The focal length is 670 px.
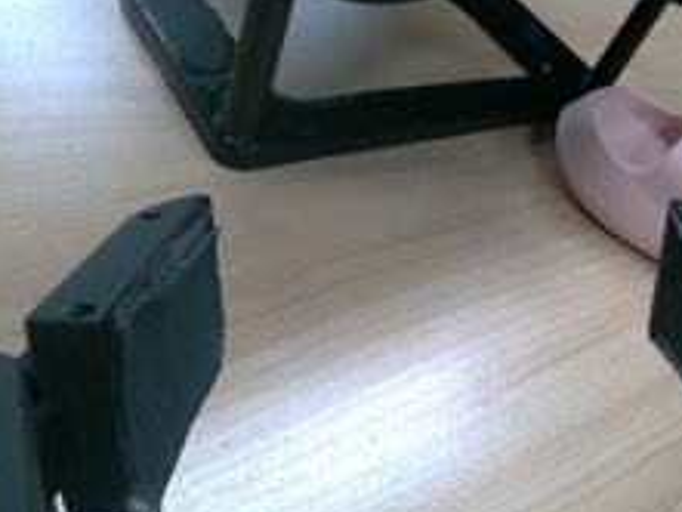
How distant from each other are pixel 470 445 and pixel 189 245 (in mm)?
162

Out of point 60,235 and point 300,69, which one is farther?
point 300,69

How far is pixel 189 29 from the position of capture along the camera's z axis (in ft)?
1.051

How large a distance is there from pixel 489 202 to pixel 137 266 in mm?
254

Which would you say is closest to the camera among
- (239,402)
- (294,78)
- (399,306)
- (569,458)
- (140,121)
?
(239,402)

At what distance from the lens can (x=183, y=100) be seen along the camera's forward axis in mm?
297

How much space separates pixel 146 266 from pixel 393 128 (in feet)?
0.808

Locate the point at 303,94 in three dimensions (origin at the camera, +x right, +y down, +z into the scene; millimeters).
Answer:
(-18, -80, 333)

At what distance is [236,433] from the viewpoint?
0.208 meters

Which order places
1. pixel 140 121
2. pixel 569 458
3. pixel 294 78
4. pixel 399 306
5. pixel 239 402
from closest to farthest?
pixel 239 402 → pixel 569 458 → pixel 399 306 → pixel 140 121 → pixel 294 78

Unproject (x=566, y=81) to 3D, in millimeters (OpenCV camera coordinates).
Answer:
(139, -107, 403)

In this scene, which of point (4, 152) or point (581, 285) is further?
point (581, 285)

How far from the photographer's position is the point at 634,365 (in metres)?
0.276

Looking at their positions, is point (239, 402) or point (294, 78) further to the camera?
point (294, 78)

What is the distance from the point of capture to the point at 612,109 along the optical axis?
338 millimetres

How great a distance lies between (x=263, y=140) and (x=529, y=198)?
0.136 metres

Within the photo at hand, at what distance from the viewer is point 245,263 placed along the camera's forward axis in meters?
0.253

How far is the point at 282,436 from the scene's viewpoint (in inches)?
8.33

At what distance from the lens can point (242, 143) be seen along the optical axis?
0.278 meters

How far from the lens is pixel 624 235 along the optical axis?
326 mm

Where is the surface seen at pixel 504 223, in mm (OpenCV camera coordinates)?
(78, -15, 313)

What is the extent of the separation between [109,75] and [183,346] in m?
0.240
